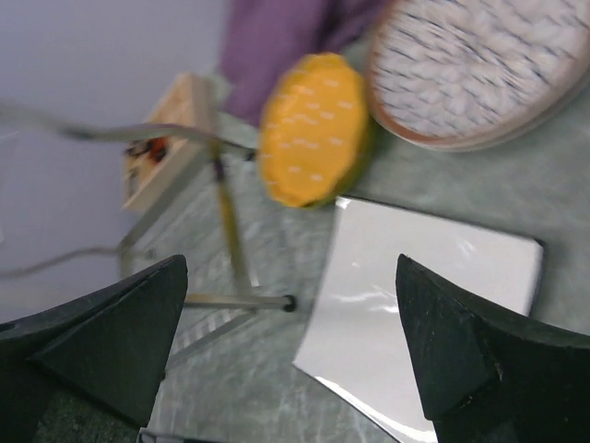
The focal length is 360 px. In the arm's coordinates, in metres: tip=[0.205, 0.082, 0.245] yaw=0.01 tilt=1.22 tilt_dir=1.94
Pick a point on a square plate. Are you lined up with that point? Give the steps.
Square plate: at (353, 350)
Spot straight below the gripper: (491, 279)
Gap right in the image ~ -0.145 m
Gap up in the image ~ -0.073 m
Image right, in the arm's axes = (cos(yaw), sin(yaw)) = (cos(0.01), sin(0.01)) = (1.000, 0.010)
Image up, in the arm's axes = (-sin(yaw), cos(yaw)) = (-0.010, 1.000)
Move = gap right * image right + gap up * image up = -0.145 * (1.000, 0.010) + (-0.073) * (-0.010, 1.000) = (-0.144, -0.074) m
Goal = tip + move = (0.205, 0.082) + (-0.144, -0.074) = (0.061, 0.008) m
Distance to move = sqrt((-0.144)**2 + (-0.074)**2) = 0.162 m
Lined up (within 0.02 m)? 0.162 >= 0.02, so no
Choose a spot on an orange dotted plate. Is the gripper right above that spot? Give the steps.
Orange dotted plate: at (314, 137)
Spot straight below the gripper: (491, 279)
Gap right in the image ~ -0.188 m
Gap up in the image ~ 0.184 m
Image right, in the arm's axes = (cos(yaw), sin(yaw)) = (cos(0.01), sin(0.01)) = (1.000, 0.010)
Image up, in the arm's axes = (-sin(yaw), cos(yaw)) = (-0.010, 1.000)
Move = gap right * image right + gap up * image up = -0.188 * (1.000, 0.010) + 0.184 * (-0.010, 1.000) = (-0.190, 0.182) m
Goal = tip + move = (0.205, 0.082) + (-0.190, 0.182) = (0.015, 0.264) m
Distance to move = sqrt((-0.190)**2 + 0.182**2) = 0.263 m
Lined up (within 0.02 m)? 0.263 >= 0.02, so no
